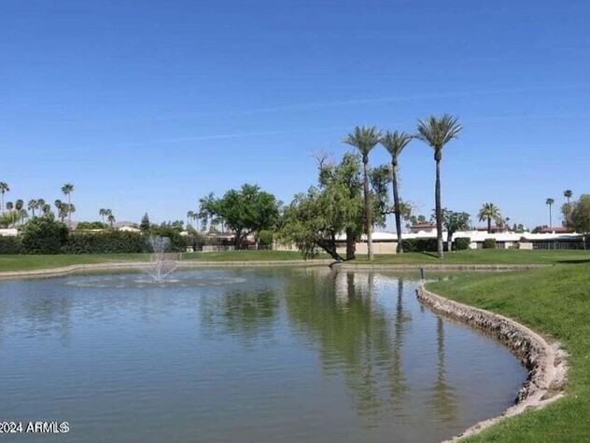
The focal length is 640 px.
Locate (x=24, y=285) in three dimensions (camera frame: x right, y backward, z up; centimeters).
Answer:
(-1702, -4010, -406)

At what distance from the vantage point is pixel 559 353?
1326cm

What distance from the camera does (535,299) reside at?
20.2 m

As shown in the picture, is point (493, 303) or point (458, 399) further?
point (493, 303)

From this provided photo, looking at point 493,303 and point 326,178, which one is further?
point 326,178

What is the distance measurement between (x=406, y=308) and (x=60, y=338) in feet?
44.4

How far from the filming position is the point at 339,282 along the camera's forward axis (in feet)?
136

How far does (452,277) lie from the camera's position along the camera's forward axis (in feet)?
139

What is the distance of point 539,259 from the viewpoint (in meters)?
55.1

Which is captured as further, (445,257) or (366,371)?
(445,257)

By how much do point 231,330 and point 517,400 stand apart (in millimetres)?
10669

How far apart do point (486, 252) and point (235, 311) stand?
46761mm

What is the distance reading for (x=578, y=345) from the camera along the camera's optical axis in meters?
13.4

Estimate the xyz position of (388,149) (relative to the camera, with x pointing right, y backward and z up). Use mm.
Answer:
(9652, -65407, 7393)

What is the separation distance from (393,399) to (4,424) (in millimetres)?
6647

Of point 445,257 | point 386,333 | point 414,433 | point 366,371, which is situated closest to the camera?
point 414,433

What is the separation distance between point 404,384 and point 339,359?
2.81 metres

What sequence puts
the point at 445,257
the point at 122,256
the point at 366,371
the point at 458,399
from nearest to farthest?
1. the point at 458,399
2. the point at 366,371
3. the point at 445,257
4. the point at 122,256

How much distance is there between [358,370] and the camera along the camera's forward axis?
14.0 meters

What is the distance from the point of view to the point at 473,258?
57.6m

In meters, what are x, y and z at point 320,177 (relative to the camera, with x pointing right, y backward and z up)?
(2.64, -65.30, 4.50)

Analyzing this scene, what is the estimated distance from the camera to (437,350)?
16.6 m

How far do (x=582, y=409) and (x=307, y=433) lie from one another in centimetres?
393
